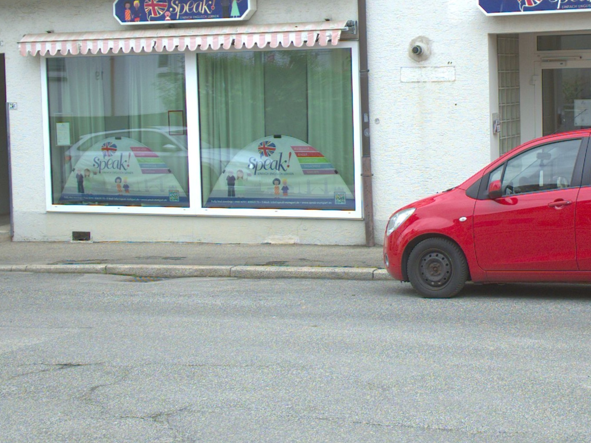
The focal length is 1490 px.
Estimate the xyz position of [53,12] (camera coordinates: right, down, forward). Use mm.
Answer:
(-3275, -2816, 20268)

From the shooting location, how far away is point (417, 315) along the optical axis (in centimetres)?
1307

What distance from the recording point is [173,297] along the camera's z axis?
15224mm

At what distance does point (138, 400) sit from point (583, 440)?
3.12 meters

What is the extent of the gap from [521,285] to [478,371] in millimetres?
3590

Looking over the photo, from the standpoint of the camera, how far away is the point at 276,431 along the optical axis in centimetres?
857

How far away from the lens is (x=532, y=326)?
1220 centimetres

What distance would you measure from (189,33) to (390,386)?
10.1m

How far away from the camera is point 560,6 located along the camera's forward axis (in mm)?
16707

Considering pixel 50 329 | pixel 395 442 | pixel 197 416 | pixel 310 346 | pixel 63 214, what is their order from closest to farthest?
pixel 395 442, pixel 197 416, pixel 310 346, pixel 50 329, pixel 63 214

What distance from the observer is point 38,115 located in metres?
20.6

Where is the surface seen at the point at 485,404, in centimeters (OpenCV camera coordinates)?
(115, 110, 903)

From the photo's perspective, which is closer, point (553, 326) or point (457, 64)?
point (553, 326)

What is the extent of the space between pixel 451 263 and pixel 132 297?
3.41 meters

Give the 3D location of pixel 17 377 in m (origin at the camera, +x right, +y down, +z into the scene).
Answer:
(-2.01, 1.12, 10.88)

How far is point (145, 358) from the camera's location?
11366 mm

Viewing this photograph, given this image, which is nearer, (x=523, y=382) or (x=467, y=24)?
(x=523, y=382)

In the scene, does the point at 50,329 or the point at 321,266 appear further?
the point at 321,266

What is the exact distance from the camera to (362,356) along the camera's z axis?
36.1ft

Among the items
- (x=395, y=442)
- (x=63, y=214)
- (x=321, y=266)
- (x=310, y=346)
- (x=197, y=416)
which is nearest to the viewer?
(x=395, y=442)

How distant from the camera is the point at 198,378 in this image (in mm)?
10373

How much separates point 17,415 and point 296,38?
9.60 metres

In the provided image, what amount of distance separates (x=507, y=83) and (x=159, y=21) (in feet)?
15.5
